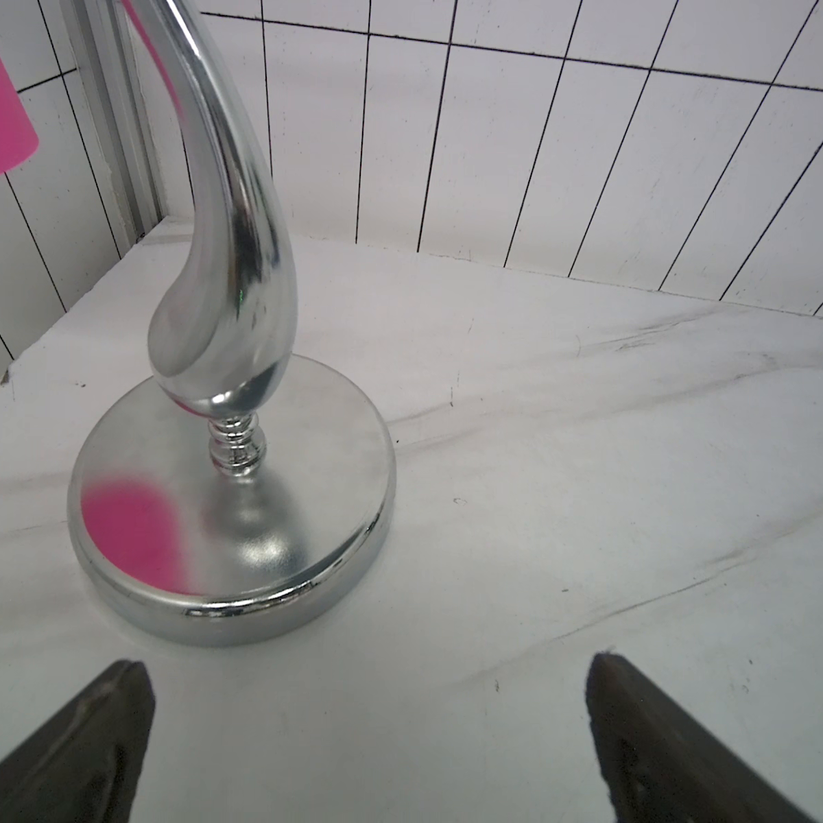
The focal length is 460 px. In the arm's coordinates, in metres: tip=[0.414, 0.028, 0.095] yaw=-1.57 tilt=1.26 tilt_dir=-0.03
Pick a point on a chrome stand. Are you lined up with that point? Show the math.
Chrome stand: pixel (229, 518)
Going straight down, the gripper lands at: (325, 762)
Error right in the image ≈ -0.043 m
Error up in the image ≈ 0.073 m
Image right, in the arm's axes = (cos(yaw), sin(yaw)) = (cos(-1.57), sin(-1.57)) = (0.001, -1.000)
Image up, in the arm's axes = (-sin(yaw), cos(yaw)) = (1.000, 0.001)
Move = error right × image right + error up × image up = -0.043 × (0.001, -1.000) + 0.073 × (1.000, 0.001) = (0.073, 0.043) m
New position = tip + move = (0.414, 0.028) + (0.073, 0.043) = (0.487, 0.071) m
Distance to move = √(0.073² + 0.043²) = 0.085 m
Lined up (within 0.02 m)? 0.085 ≥ 0.02, so no
